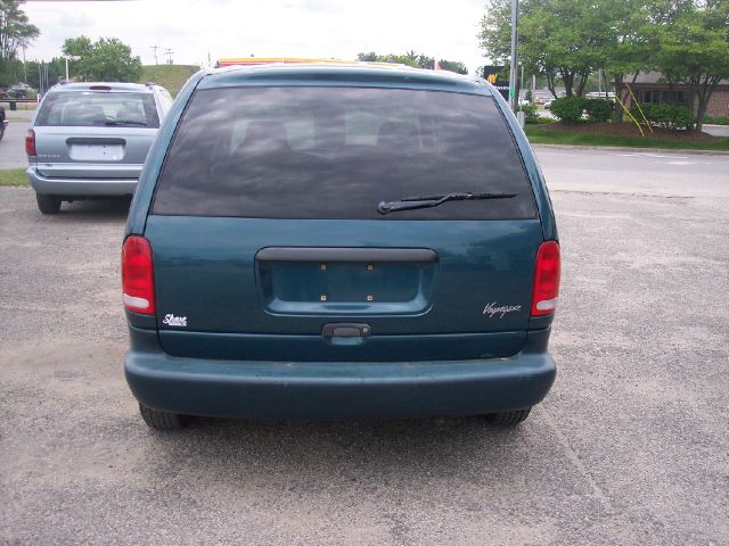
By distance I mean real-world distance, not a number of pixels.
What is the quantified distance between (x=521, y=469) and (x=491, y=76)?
29738 millimetres

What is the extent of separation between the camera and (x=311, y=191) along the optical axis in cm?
327

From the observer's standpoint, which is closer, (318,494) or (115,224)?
(318,494)

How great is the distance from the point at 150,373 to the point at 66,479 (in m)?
0.72

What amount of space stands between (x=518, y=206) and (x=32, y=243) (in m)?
6.77

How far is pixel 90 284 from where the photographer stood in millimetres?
7047

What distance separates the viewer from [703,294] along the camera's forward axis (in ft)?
23.9

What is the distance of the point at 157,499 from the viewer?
11.2 feet

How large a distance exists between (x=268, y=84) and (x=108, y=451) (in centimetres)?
193

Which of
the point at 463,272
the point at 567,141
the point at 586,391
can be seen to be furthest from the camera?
the point at 567,141

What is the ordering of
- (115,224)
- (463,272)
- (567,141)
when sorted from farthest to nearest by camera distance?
(567,141), (115,224), (463,272)

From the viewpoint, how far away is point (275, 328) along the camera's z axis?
3.30 meters

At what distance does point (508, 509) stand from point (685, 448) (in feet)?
3.98

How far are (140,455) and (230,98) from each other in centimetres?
176

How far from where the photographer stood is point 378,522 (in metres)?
3.26

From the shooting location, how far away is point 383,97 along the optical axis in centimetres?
355

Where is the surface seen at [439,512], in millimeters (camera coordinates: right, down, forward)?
(316, 1017, 3348)

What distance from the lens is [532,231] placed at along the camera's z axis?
3393 mm

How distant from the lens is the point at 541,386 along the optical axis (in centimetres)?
349

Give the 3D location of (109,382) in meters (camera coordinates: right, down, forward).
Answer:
(-1.54, 0.66, 4.76)

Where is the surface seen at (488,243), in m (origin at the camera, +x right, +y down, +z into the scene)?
(0.52, -0.12, 3.32)

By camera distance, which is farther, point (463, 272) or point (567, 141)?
point (567, 141)
